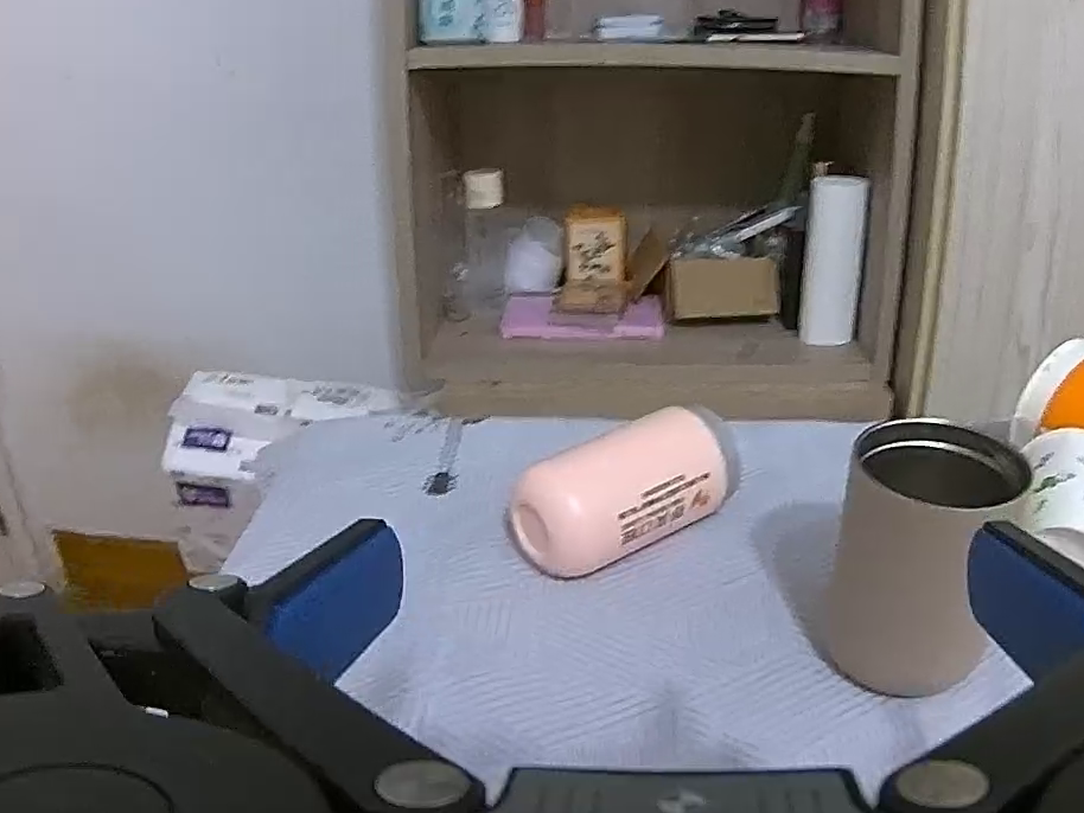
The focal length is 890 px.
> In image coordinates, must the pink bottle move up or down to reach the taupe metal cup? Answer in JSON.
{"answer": "down"}
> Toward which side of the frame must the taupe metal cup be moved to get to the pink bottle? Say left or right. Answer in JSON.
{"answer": "left"}
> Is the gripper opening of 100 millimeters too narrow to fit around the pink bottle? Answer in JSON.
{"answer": false}
